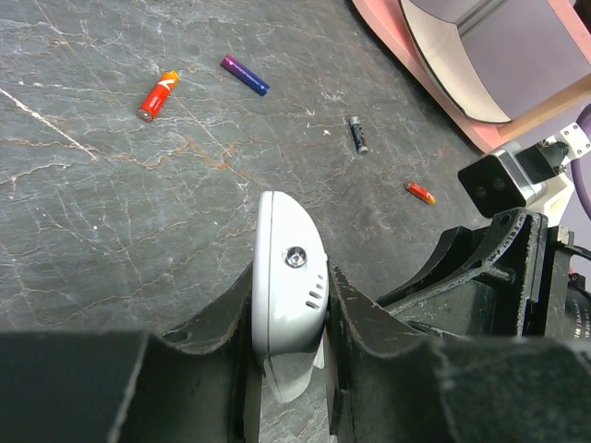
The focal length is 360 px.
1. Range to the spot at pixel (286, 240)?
~9.0cm.
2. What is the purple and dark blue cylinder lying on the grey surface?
a battery
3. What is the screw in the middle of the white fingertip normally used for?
fastening parts together
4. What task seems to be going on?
picking up batteries
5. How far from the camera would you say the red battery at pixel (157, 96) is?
~22.9cm.
